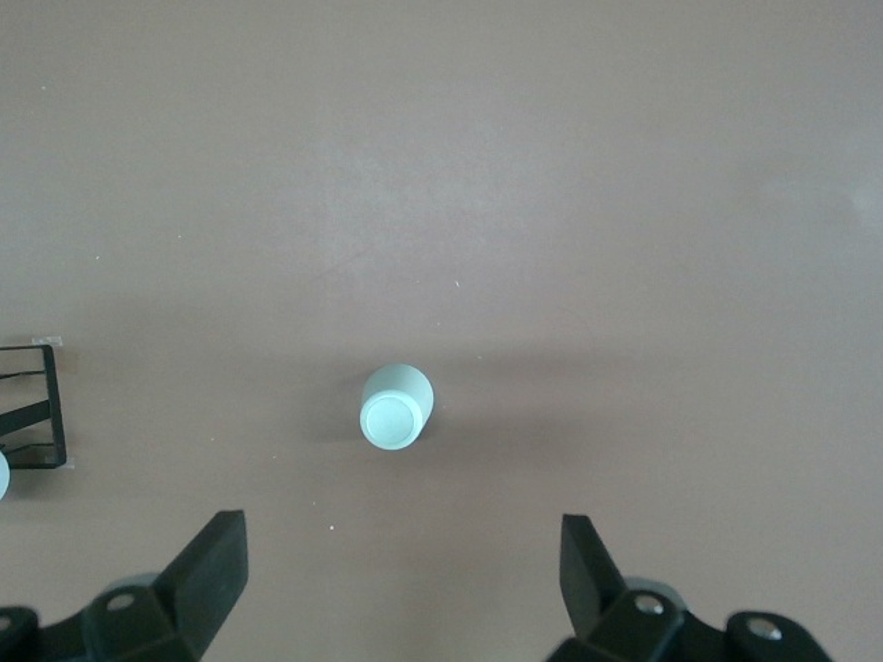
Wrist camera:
The mint cup near <395, 406> is at a depth of 19 inches.
With the gripper as reference, the mint cup near <395, 406> sits to the left.
